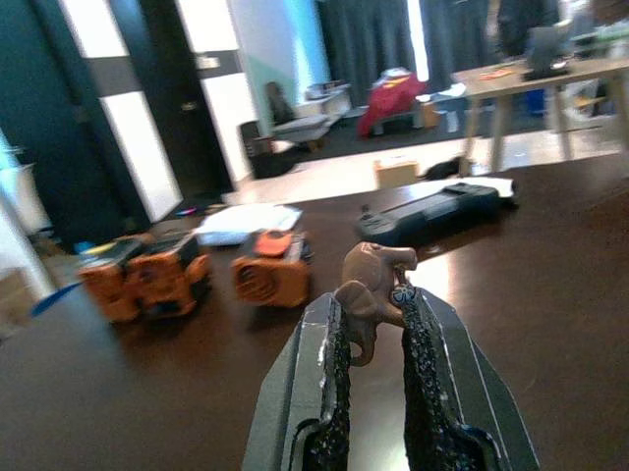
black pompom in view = 0.
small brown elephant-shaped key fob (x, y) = (371, 295)
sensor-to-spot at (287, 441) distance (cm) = 6.5
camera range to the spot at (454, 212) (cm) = 53.4
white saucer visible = 0.
